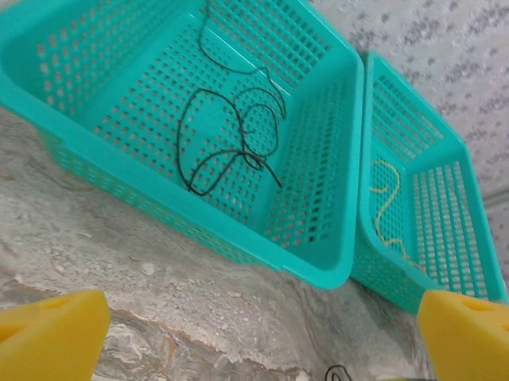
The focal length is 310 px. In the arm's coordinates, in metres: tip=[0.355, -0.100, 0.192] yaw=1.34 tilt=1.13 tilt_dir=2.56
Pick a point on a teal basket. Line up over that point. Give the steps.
Teal basket: at (159, 198)
Where the gripper would land: (115, 351)
Error right in the image ≈ -0.018 m, ignoring height (the point only appears right of the landing spot because of the viewpoint)
Error up in the image ≈ 0.066 m
Image right, in the arm's axes = (cos(yaw), sin(yaw)) = (cos(1.34), sin(1.34)) = (0.229, 0.973)
Image up, in the arm's axes = (-sin(yaw), cos(yaw)) = (-0.973, 0.229)
Move = error right · image right + error up · image up = -0.018 · (0.229, 0.973) + 0.066 · (-0.973, 0.229) = (-0.068, -0.002) m
Target = tip + move = (0.355, -0.100) + (-0.068, -0.002) = (0.287, -0.102) m
Length of the move = √((-0.068)² + (-0.002)²) = 0.068 m
Lined up before the move (within 0.02 m)? 0.068 ≥ 0.02, so no
